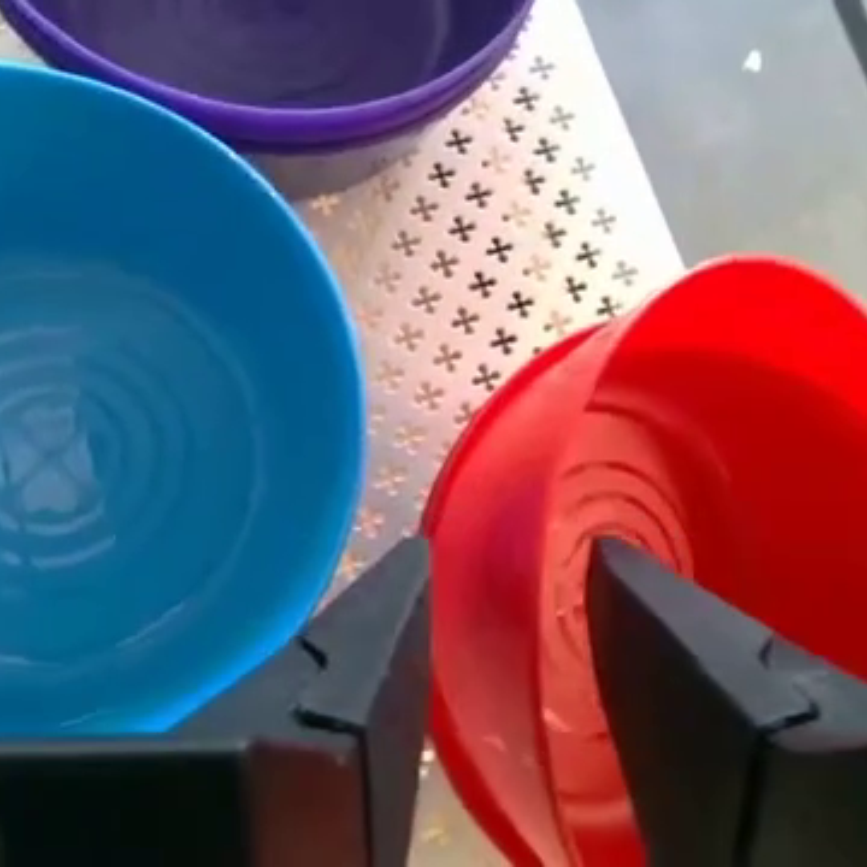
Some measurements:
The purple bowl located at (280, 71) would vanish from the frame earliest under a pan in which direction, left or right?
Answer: Right
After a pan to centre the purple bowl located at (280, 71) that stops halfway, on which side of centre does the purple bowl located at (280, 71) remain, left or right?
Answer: Left
